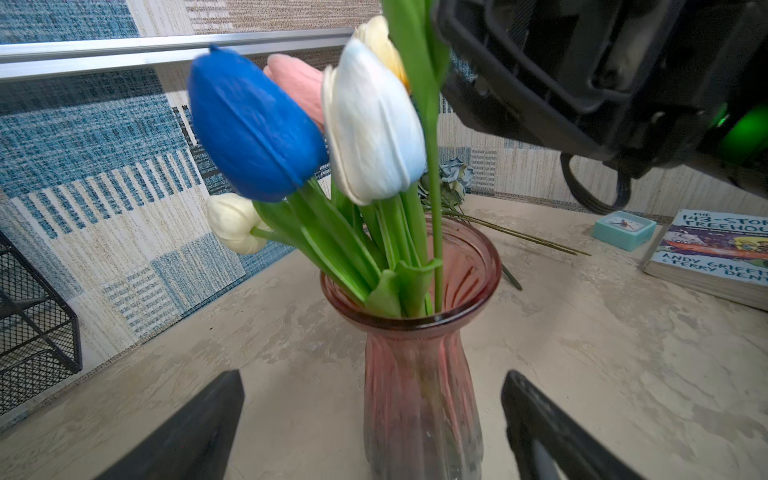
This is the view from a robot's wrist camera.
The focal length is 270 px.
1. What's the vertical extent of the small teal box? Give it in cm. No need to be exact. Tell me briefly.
I'd say 3 cm.
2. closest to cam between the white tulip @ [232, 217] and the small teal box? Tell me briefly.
The closer one is the white tulip.
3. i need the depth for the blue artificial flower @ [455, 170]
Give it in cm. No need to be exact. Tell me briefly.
It's about 64 cm away.
